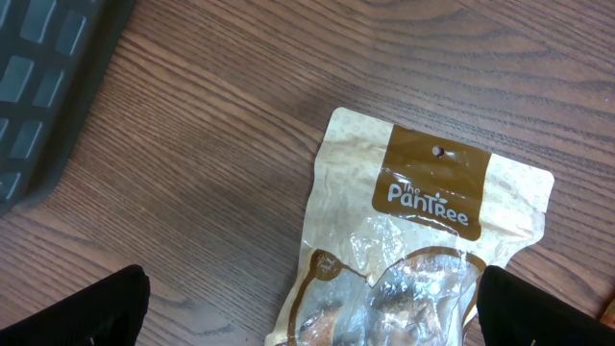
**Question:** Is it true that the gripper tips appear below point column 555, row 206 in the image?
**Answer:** yes

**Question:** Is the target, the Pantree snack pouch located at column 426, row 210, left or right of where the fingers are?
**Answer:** right

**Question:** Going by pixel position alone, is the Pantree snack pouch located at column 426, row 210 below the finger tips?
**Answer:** no

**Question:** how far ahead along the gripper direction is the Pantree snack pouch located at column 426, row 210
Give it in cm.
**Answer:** 9.6

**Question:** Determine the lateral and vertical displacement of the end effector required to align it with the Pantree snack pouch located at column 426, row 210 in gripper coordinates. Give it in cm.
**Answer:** right by 7.5; down by 3.6

